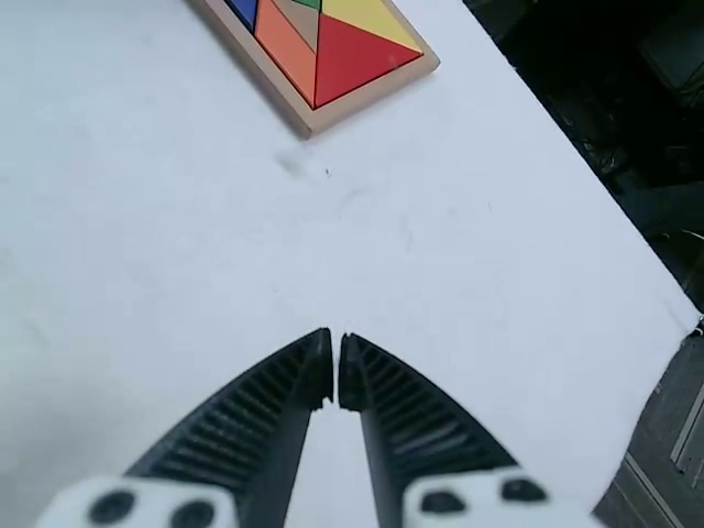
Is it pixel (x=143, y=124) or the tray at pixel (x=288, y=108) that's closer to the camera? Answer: It's pixel (x=143, y=124).
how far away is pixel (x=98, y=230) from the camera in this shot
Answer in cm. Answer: Roughly 19.6 centimeters.
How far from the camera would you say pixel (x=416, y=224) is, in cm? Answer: 27.6 centimeters from the camera.
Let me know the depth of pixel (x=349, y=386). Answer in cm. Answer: About 11.9 centimeters.
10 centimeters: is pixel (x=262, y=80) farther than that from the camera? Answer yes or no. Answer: yes
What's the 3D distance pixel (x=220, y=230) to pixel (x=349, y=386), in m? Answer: Around 0.127 meters, point to point.
